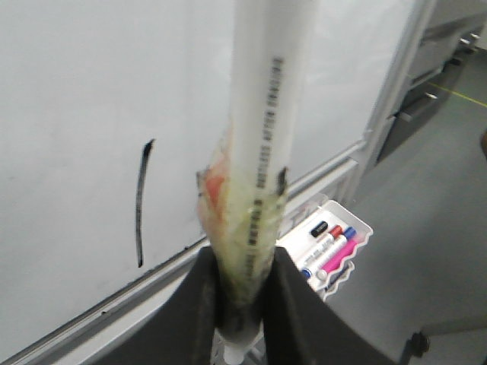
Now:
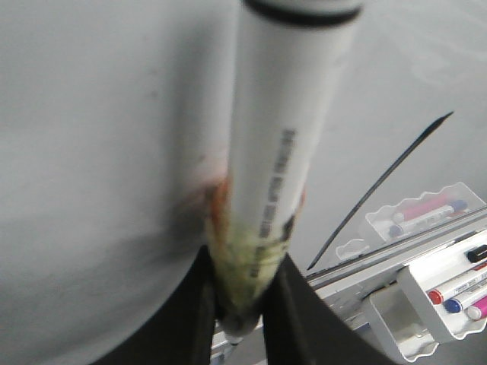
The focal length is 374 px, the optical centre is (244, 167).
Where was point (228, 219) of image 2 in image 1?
moved
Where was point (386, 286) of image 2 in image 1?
hidden
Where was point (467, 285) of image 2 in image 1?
[313, 255]
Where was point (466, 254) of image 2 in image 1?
[310, 232]
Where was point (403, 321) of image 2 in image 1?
hidden
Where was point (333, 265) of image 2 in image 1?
[164, 263]
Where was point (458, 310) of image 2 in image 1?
[309, 276]
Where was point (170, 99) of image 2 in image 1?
out of view
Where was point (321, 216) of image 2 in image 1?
[109, 223]
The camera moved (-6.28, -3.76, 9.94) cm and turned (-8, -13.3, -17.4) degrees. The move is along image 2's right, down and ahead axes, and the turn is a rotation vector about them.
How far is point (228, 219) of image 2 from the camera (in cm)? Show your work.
In image 1: it moved, so can't triangulate
Depth by eye ~ 8.3 cm
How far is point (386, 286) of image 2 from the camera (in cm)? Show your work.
In image 1: hidden, so can't triangulate
Depth by eye ~ 49.4 cm
